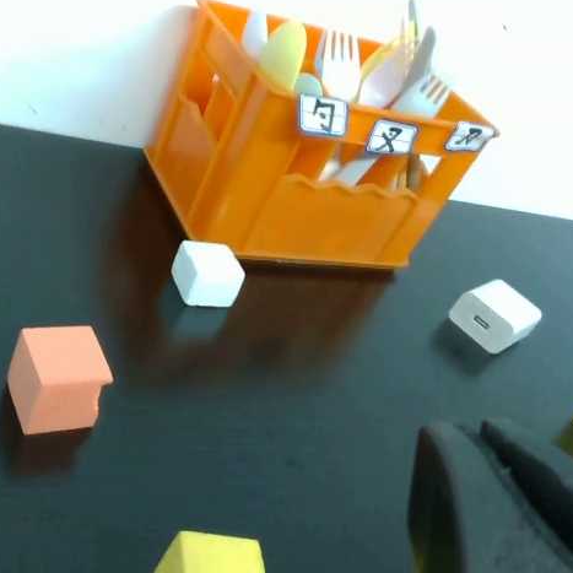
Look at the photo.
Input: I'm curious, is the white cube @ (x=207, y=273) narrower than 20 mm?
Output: nope
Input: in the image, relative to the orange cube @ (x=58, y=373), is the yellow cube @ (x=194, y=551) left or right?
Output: right
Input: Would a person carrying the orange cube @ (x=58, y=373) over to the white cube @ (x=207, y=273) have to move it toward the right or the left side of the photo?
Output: right
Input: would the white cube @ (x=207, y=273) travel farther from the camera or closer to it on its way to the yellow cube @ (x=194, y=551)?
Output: closer
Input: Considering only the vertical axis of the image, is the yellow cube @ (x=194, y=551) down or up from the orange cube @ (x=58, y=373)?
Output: down
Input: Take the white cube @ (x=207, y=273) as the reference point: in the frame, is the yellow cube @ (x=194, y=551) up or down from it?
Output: down
